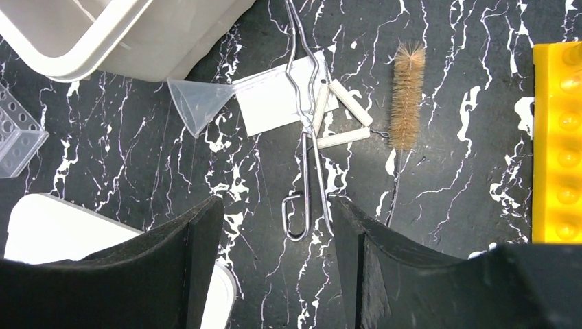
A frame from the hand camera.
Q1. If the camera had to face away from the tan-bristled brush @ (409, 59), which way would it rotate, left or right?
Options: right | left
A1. left

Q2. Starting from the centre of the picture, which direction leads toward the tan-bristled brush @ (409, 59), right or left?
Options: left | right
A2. right

